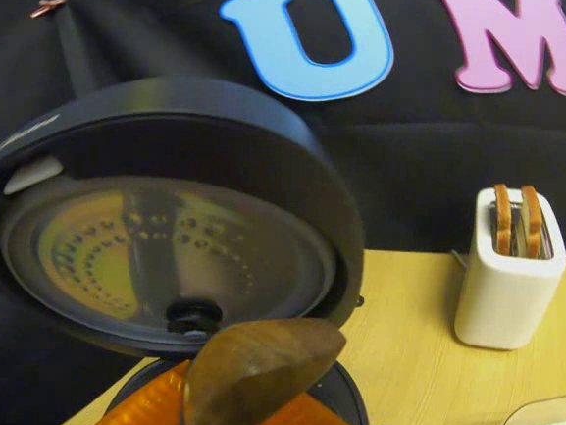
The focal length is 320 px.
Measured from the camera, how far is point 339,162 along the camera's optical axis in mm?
658

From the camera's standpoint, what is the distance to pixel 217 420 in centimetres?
8.1

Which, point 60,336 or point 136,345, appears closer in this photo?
point 136,345

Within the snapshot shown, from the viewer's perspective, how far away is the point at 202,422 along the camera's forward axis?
8.1cm

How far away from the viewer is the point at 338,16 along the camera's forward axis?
1.672 feet

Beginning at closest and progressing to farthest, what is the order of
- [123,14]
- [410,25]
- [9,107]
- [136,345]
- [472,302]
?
[136,345]
[472,302]
[410,25]
[9,107]
[123,14]

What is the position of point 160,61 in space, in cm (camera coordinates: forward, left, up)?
(67.8, 29.1, 45.1)

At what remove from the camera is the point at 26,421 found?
462 mm

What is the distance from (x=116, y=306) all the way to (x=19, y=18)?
1036mm

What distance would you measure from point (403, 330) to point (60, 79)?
3.620ft

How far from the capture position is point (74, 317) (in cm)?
19.4

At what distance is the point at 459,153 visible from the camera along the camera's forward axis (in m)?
0.564

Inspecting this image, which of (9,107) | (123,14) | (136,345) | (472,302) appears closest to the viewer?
(136,345)

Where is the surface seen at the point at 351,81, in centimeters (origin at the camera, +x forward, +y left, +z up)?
(57.4, -15.1, 29.4)

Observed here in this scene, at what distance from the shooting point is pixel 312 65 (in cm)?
58.0

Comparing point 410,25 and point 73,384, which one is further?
point 73,384

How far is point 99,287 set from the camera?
0.596 ft

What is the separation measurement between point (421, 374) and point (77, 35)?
123.6cm

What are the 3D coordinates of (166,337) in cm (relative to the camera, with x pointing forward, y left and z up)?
(23.8, 9.7, -12.4)

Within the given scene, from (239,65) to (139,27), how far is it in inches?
13.06

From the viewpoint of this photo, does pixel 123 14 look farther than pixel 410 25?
Yes

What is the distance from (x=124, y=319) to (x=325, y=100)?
0.575 metres
